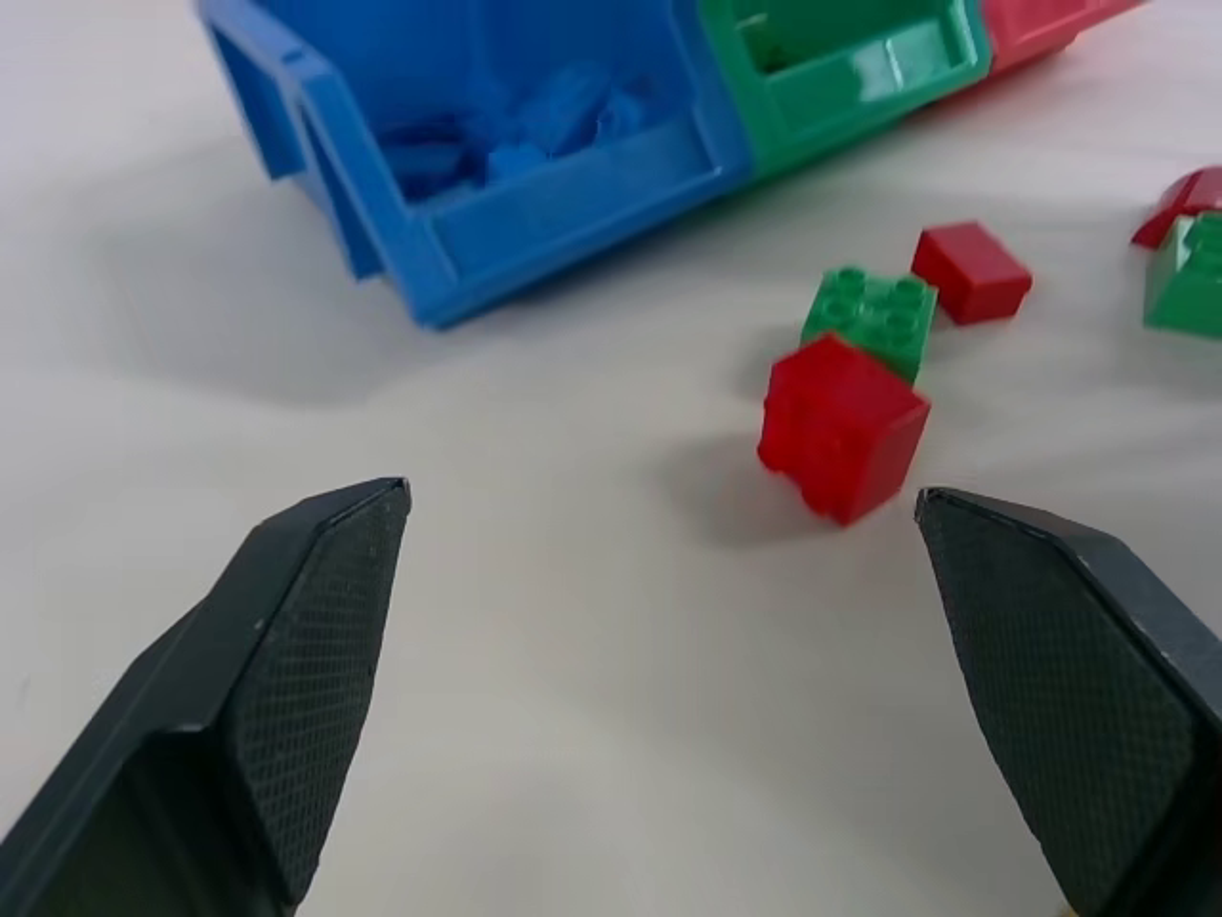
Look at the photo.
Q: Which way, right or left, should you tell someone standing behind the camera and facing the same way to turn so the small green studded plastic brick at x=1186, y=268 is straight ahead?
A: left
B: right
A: B
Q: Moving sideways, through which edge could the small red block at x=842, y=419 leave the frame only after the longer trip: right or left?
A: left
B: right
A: A
